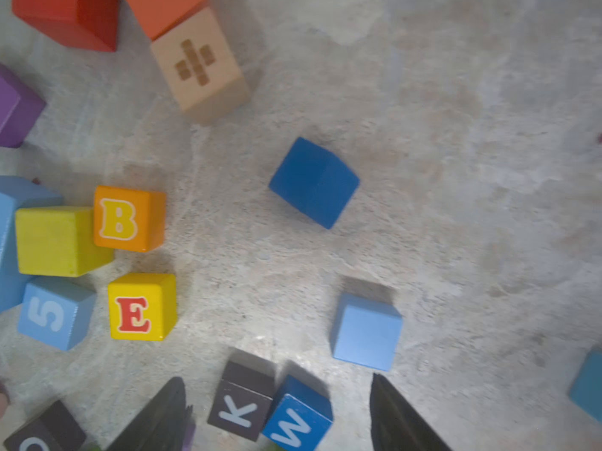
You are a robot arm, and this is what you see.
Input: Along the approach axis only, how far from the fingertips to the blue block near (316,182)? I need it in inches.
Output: Measured along the approach axis, the fingertips are short of the blue block near (316,182) by 2.4 in.
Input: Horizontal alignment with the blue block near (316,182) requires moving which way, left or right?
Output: With respect to the fingers, the blue block near (316,182) is located on the right.
